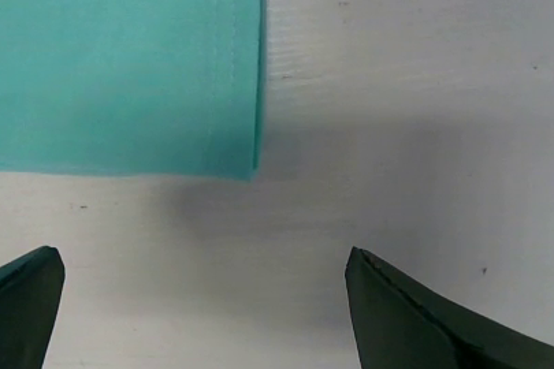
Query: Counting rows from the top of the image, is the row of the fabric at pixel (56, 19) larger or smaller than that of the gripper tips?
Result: smaller
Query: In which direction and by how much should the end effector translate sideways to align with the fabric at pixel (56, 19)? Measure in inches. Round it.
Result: 2 inches left
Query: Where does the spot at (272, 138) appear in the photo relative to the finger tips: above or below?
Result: above
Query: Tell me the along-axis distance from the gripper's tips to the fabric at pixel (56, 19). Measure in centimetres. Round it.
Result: 8 centimetres
